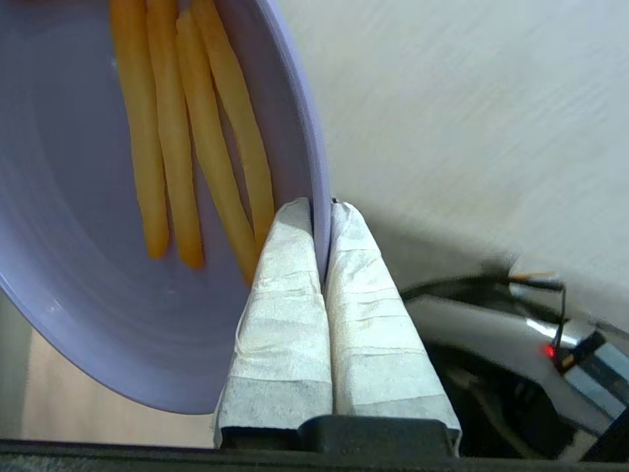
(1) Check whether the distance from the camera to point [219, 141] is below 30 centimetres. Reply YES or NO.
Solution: YES
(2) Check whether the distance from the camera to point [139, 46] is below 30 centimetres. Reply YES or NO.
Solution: YES
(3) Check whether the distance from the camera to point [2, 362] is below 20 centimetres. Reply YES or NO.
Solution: NO
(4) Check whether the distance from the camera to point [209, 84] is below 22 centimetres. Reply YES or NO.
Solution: YES
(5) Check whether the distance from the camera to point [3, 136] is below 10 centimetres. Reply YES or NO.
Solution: NO
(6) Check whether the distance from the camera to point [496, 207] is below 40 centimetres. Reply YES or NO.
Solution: YES
